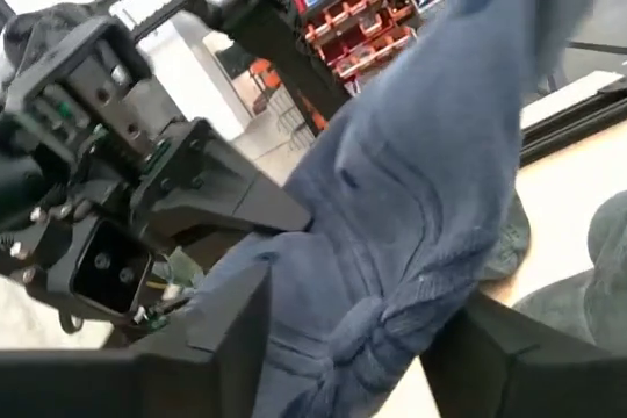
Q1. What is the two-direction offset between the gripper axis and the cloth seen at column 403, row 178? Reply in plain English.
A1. The alignment correction needed for the cloth seen at column 403, row 178 in gripper coordinates is 21 mm to the right and 26 mm up.

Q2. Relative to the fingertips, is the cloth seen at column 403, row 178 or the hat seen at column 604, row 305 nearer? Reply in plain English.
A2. If you compare the cloth seen at column 403, row 178 and the hat seen at column 604, row 305, the one nearest the gripper jaws is the cloth.

